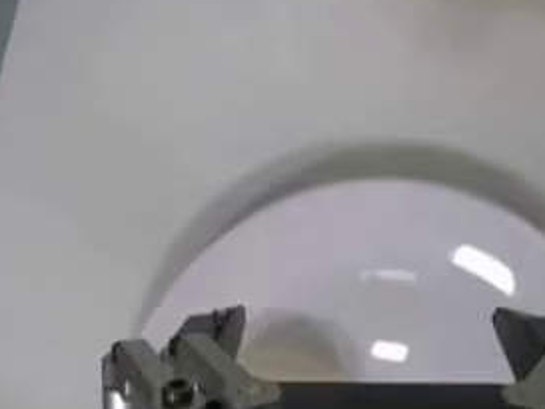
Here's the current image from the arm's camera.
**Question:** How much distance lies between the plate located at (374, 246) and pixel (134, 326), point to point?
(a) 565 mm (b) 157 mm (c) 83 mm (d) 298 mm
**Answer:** b

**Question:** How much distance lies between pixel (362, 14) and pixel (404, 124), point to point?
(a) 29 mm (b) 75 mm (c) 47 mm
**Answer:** b

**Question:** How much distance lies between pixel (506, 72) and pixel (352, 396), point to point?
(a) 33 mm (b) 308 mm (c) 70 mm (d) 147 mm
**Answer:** b

